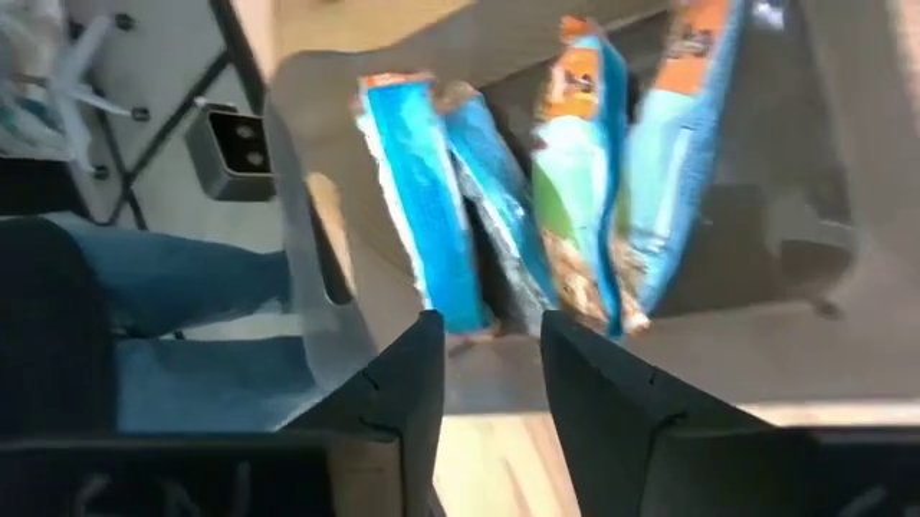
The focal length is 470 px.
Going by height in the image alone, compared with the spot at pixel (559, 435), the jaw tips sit higher.
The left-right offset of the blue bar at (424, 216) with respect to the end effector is 1 inch to the left.
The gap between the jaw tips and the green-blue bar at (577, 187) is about 3 inches.
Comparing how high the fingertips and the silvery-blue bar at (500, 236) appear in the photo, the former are lower.
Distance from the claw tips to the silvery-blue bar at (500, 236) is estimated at 3 inches.
